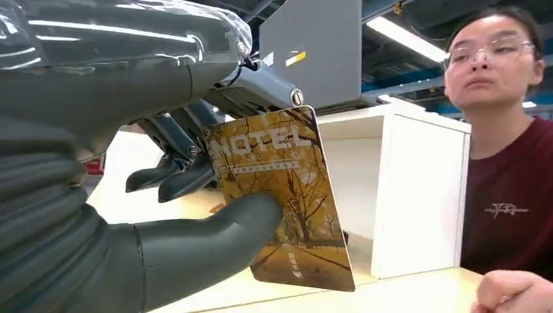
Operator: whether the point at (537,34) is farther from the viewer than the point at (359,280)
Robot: yes
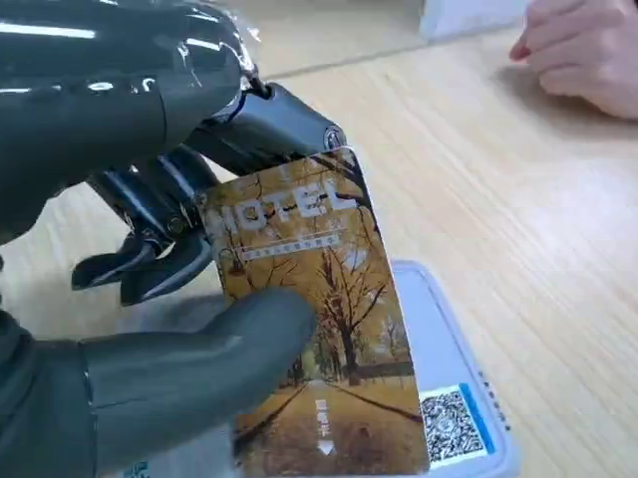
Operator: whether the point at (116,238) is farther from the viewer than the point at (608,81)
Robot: no
